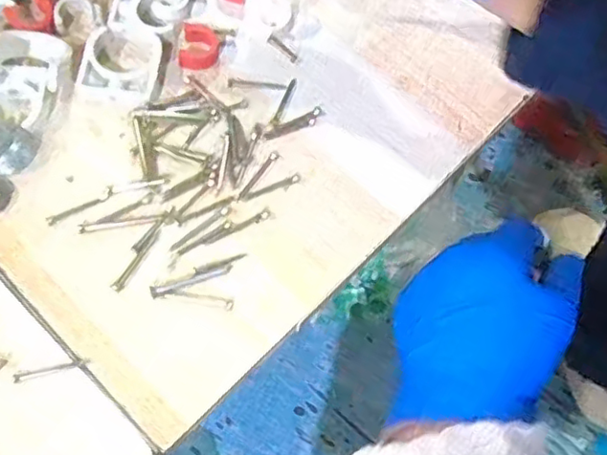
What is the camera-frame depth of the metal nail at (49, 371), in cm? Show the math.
Edges: (13, 379), (88, 360)
Actual size parallel to the image plane ≈ 3.4 cm
Apparent size = sqrt((88 - 13)^2 + (379 - 360)^2) = 77 px
Focal length ≈ 620 px
Depth = focal length * actual size / apparent size = 620 * 3.4 / 77 = 27.4 cm
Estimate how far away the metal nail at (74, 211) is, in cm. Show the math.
Edges: (47, 223), (102, 199)
Actual size parallel to the image plane ≈ 2.9 cm
Apparent size = sqrt((102 - 47)^2 + (223 - 199)^2) = 60 px
Depth = focal length * actual size / apparent size = 620 * 2.9 / 60 = 30.0 cm
